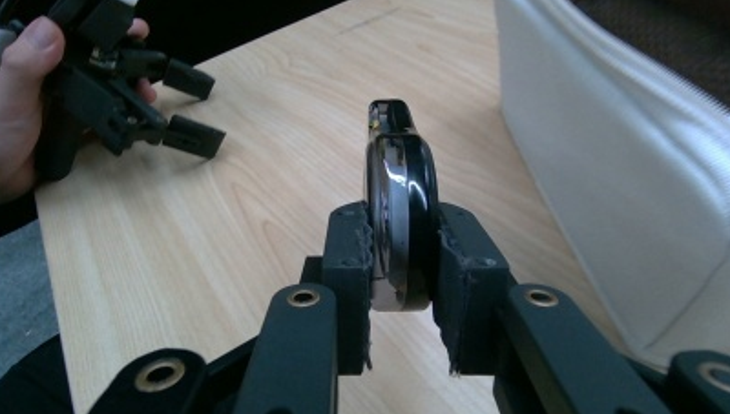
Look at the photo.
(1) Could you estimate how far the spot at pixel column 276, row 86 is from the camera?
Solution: Roughly 371 mm from the viewpoint.
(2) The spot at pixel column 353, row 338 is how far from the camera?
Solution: I'd say 78 mm.
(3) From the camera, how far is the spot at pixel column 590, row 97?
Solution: Approximately 152 mm.
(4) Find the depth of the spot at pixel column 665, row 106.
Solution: 118 mm.
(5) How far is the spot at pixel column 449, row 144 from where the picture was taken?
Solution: 279 mm, roughly.
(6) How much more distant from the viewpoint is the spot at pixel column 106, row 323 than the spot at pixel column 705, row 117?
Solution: Looks like 109 mm.
